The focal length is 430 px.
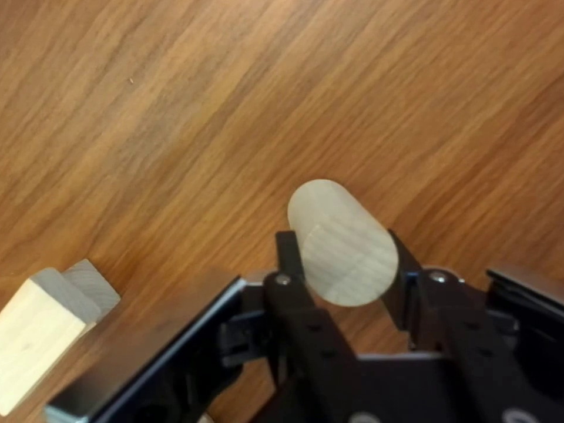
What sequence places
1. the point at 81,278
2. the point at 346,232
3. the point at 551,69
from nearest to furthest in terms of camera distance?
the point at 346,232 → the point at 551,69 → the point at 81,278

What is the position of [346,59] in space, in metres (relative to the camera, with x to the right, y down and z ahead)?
(0.028, -0.066, 0.189)

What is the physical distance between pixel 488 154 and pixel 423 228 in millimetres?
42

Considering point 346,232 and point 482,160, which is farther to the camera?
point 482,160

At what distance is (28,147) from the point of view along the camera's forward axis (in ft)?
0.696

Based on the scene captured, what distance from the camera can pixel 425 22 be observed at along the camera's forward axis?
182mm

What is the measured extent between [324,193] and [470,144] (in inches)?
2.72

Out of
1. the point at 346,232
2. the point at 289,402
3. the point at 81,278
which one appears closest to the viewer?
the point at 289,402

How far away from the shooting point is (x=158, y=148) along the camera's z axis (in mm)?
205

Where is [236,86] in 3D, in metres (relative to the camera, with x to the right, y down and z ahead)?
(-0.021, -0.057, 0.196)

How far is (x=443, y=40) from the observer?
0.601ft

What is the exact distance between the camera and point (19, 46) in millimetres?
203

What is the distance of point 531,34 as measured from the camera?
0.180 meters

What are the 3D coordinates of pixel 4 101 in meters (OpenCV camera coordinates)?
(-0.137, -0.054, 0.209)

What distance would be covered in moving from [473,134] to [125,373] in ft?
0.553

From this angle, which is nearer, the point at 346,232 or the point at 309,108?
the point at 346,232

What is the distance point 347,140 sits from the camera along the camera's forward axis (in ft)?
0.642

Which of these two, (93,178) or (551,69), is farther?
(93,178)

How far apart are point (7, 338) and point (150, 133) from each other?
10.6cm

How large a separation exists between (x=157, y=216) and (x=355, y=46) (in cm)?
12.2

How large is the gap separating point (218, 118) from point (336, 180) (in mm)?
62

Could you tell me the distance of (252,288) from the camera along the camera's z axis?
0.130m

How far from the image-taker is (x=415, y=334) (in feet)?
0.428
